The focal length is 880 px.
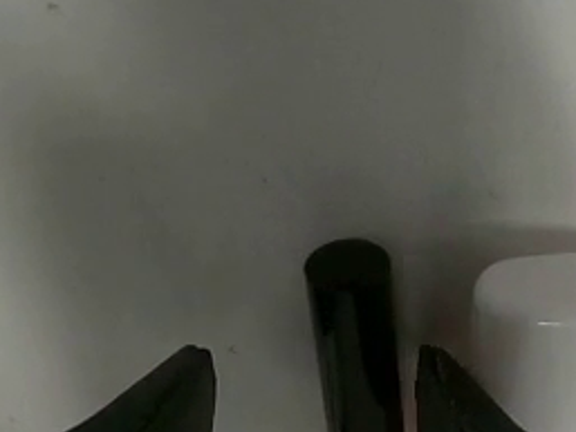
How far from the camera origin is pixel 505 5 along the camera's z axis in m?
0.117

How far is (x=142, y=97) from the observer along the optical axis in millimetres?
132

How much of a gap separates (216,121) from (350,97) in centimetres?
2.1

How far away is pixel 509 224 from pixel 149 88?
0.059 meters

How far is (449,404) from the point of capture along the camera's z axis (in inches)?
4.44

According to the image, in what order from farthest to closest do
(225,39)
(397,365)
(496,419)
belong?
(397,365), (225,39), (496,419)

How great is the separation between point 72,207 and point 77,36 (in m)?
0.030

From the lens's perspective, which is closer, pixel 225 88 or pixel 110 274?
pixel 225 88

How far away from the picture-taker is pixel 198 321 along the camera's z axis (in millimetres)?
155

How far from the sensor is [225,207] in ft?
0.463

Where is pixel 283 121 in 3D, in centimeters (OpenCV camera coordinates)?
(-0.1, -1.4, 13.1)

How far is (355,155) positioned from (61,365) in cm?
7.2

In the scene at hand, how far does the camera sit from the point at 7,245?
0.495ft

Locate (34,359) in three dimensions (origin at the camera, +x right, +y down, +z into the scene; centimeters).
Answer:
(-4.7, 2.7, 16.6)

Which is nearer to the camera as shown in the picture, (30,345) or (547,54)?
(547,54)

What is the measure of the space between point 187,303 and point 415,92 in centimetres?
5.5

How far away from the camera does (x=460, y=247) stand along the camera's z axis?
0.457ft

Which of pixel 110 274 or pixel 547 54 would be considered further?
pixel 110 274

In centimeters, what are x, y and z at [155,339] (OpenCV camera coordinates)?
(-2.4, 2.2, 15.9)

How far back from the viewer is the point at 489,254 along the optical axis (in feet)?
0.457

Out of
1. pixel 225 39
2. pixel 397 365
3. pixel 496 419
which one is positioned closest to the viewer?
pixel 496 419

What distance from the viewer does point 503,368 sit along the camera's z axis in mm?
132

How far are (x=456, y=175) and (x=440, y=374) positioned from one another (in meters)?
0.030
